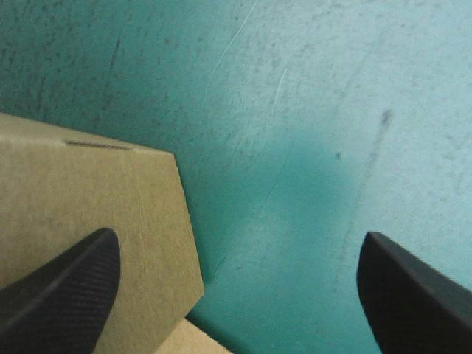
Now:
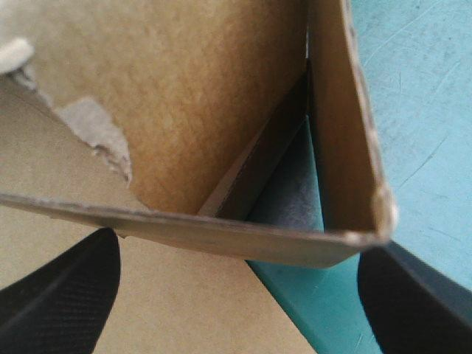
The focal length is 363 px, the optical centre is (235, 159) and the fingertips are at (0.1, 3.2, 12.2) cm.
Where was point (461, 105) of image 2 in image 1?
[298, 110]
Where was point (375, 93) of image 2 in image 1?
[223, 118]
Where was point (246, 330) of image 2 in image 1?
out of view
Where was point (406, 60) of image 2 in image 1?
[241, 77]
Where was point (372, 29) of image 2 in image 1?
[202, 53]
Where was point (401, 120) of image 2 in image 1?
[252, 138]
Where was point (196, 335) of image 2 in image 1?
out of view
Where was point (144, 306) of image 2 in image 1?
out of view
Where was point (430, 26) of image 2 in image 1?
[253, 36]
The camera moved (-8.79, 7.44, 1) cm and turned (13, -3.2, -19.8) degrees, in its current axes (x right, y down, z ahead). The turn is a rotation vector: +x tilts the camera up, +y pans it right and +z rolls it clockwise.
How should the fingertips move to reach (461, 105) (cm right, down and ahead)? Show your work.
Match in image 1: (298, 110)
Lens distortion: small
Corrected for the turn = (298, 110) rotated by (-13, 3.2, 19.8) degrees = (318, 219)
Disparity in x = 318 - 461 = -143 px
Pixels from centre = 318 - 235 = 83 px
Depth = (focal length * move right - pixels from centre * move ahead) / disparity = (363 * (-8.79) - 83 * 1) / (-143) = (-3190.77 - 83) / (-143) = -3273.77 / (-143) = 22.9 cm
Right of the camera ≈ 14.1 cm
Down from the camera ≈ -3.4 cm
Offset = (right, down, depth) - fingertips = (14.1, -3.4, 22.9) - (0.1, 3.2, 12.2) = (14.0, -6.6, 10.7) cm
Between the fingers? no
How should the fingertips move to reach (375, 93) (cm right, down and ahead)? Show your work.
Match in image 1: (223, 118)
Lens distortion: small
Corrected for the turn = (223, 118) rotated by (-13, 3.2, 19.8) degrees = (243, 201)
Disparity in x = 243 - 375 = -132 px
Pixels from centre = 243 - 235 = 8 px
Depth = (focal length * move right - pixels from centre * move ahead) / disparity = (363 * (-8.79) - 8 * 1) / (-132) = (-3190.77 - 8) / (-132) = -3198.77 / (-132) = 24.2 cm
Right of the camera = (x - centre x) * depth / focal length = (375 - 235) * 24.2 / 363 = 9.3 cm
Down from the camera = (y - centre y) * depth / focal length = (93 - 159) * 24.2 / 363 = -4.4 cm
Offset = (right, down, depth) - fingertips = (9.3, -4.4, 24.2) - (0.1, 3.2, 12.2) = (9.2, -7.6, 12.0) cm
Between the fingers? no
